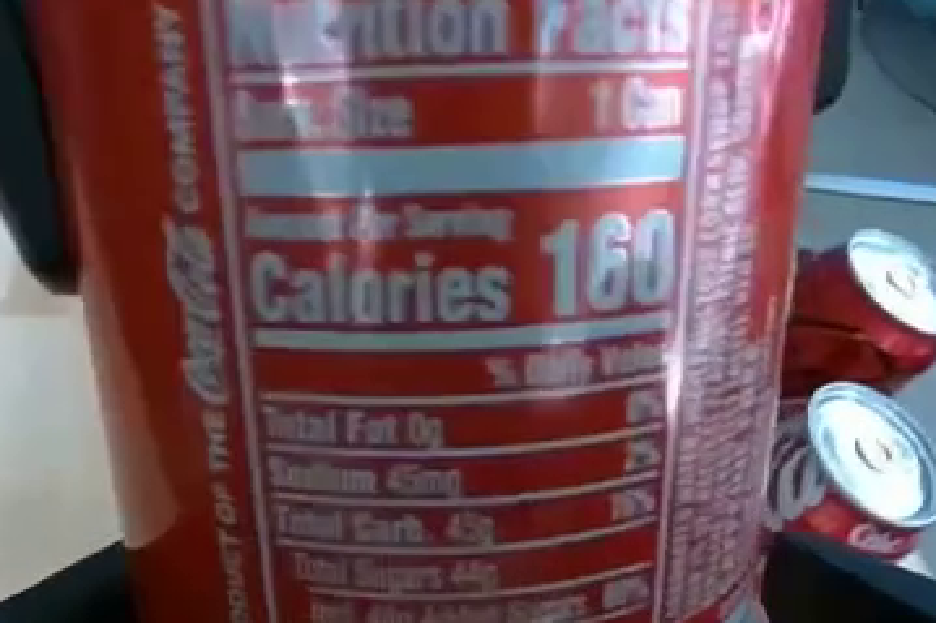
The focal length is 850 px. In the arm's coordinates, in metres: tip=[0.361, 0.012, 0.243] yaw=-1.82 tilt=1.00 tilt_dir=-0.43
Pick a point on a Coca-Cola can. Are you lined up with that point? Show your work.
Coca-Cola can: at (861, 486)
Spot straight below the gripper: (494, 576)
Gap right in the picture ≈ 0.161 m
Gap up in the picture ≈ 0.093 m
Picture right, in the arm's axes = (cos(yaw), sin(yaw)) = (cos(-1.82), sin(-1.82)) = (-0.247, -0.969)
Picture up, in the arm's axes = (-sin(yaw), cos(yaw)) = (0.969, -0.247)
Move = gap right * picture right + gap up * picture up = 0.161 * (-0.247, -0.969) + 0.093 * (0.969, -0.247) = (0.050, -0.179) m
Goal = tip + move = (0.361, 0.012) + (0.050, -0.179) = (0.411, -0.167) m
Length of the move = sqrt(0.050^2 + (-0.179)^2) = 0.186 m
Lined up (within 0.02 m)? 0.186 >= 0.02, so no
